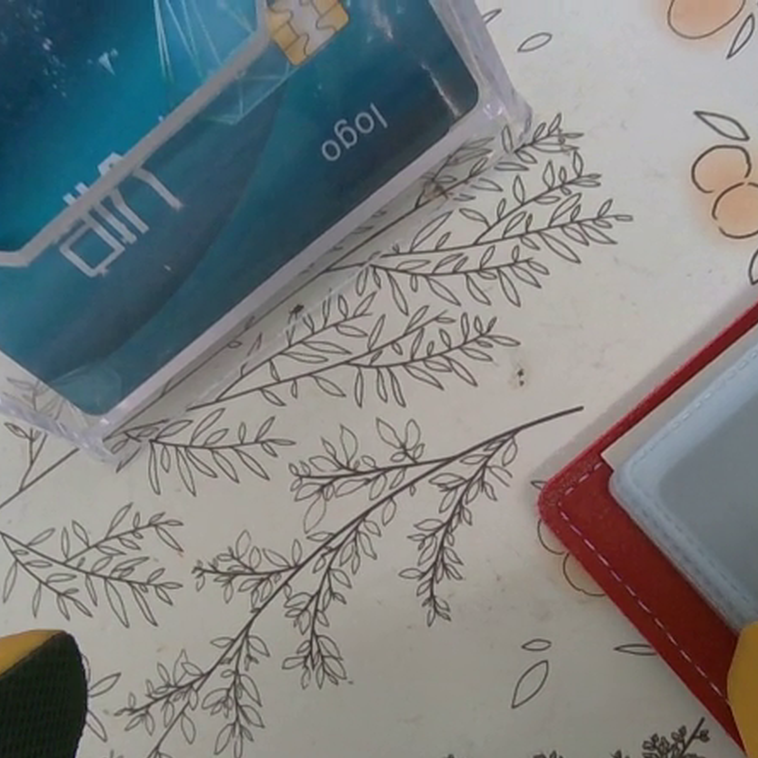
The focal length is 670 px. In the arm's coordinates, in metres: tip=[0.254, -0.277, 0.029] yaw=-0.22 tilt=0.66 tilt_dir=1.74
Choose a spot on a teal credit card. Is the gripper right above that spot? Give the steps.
Teal credit card: pixel (198, 135)
Going straight down, the gripper lands at: (440, 634)
Error right in the image ≈ -0.028 m
Error up in the image ≈ 0.079 m
Image right, in the arm's axes = (cos(yaw), sin(yaw)) = (cos(-0.22), sin(-0.22)) = (0.976, -0.218)
Image up, in the arm's axes = (-sin(yaw), cos(yaw)) = (0.218, 0.976)
Move = error right × image right + error up × image up = -0.028 × (0.976, -0.218) + 0.079 × (0.218, 0.976) = (-0.010, 0.083) m
Goal = tip + move = (0.254, -0.277) + (-0.010, 0.083) = (0.244, -0.194) m
Length of the move = √((-0.010)² + 0.083²) = 0.084 m
Lined up (within 0.02 m)? 0.084 ≥ 0.02, so no
